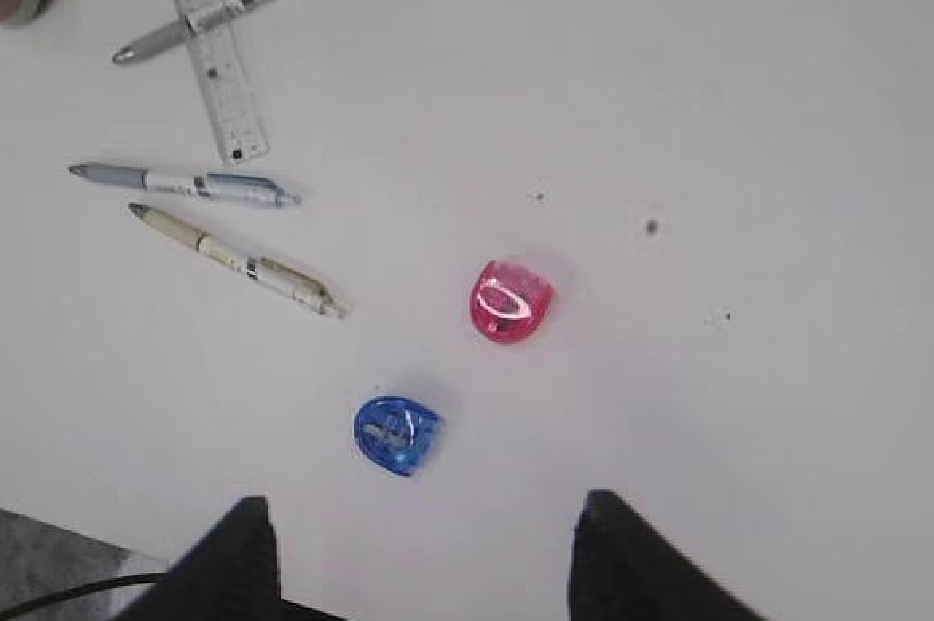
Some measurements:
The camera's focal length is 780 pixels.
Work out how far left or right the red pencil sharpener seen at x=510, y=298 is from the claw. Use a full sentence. The side offset from the fingertips to the red pencil sharpener seen at x=510, y=298 works out to 5.0 cm to the right.
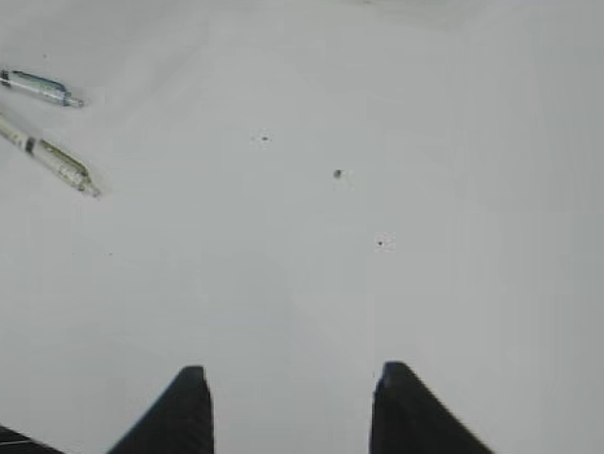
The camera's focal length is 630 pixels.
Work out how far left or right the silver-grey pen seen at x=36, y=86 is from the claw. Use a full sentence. The side offset from the fingertips to the silver-grey pen seen at x=36, y=86 works out to 17.3 cm to the left.
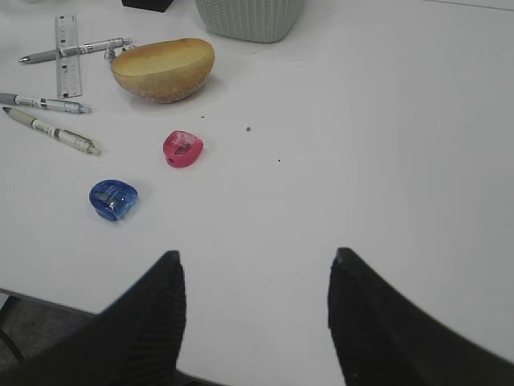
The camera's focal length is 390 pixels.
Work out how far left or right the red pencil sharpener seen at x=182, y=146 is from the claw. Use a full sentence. The side offset from the fingertips to the red pencil sharpener seen at x=182, y=146 works out to 7.1 cm to the left.
